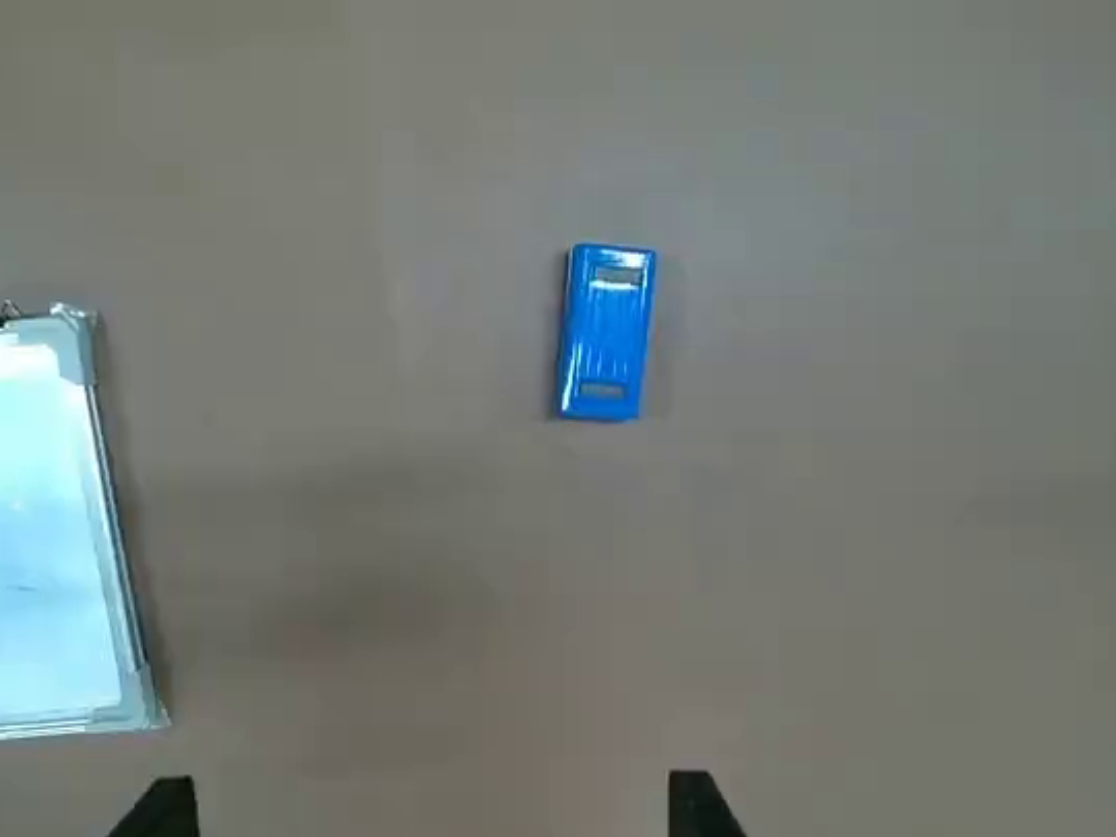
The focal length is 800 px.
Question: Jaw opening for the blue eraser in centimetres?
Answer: About 5.4 centimeters.

